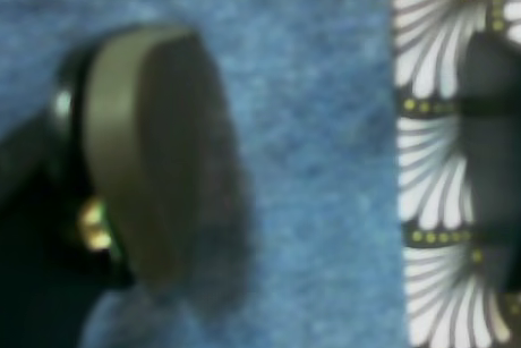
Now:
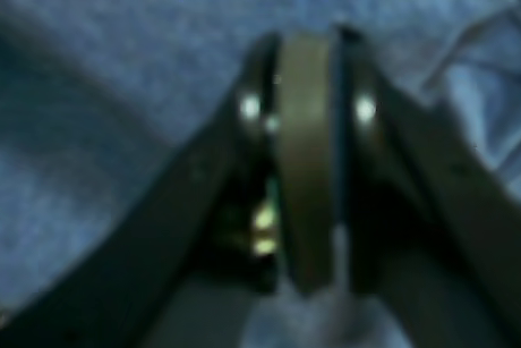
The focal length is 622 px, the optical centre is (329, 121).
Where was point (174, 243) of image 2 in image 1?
on the gripper
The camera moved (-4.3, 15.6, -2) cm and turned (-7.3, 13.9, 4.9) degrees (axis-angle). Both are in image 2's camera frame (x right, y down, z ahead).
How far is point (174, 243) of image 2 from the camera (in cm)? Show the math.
Match in image 1: it moves with the camera, so can't triangulate
Depth ≈ 7.1 cm
